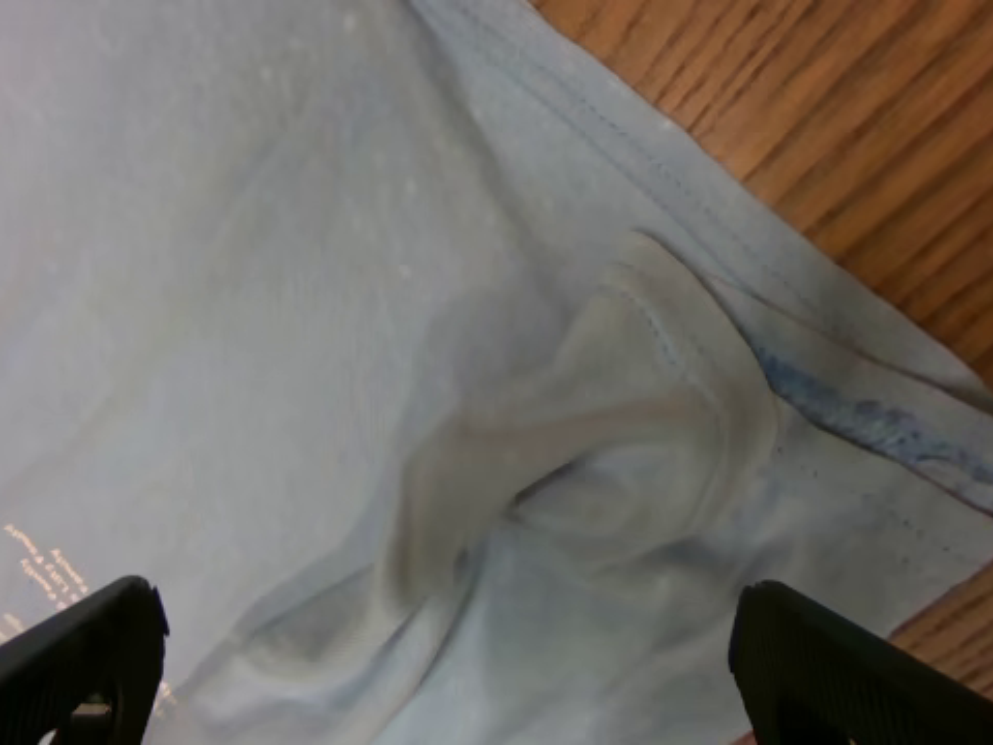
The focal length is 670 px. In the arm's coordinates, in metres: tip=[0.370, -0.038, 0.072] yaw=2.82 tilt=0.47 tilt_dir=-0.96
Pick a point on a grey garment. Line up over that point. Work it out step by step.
Grey garment: pixel (253, 218)
Going straight down, the gripper lands at: (571, 464)
Offset right in the image ≈ -0.097 m
Offset up in the image ≈ 0.063 m
Image right, in the arm's axes = (cos(yaw), sin(yaw)) = (cos(2.82), sin(2.82)) = (-0.949, 0.316)
Image up, in the arm's axes = (-sin(yaw), cos(yaw)) = (-0.316, -0.949)
Move = offset right · image right + offset up · image up = -0.097 · (-0.949, 0.316) + 0.063 · (-0.316, -0.949) = (0.072, -0.090) m
New position = tip + move = (0.370, -0.038) + (0.072, -0.090) = (0.442, -0.128) m
Length of the move = √(0.072² + (-0.090)²) = 0.115 m
Already lined up (within 0.02 m)? 0.115 ≥ 0.02, so no
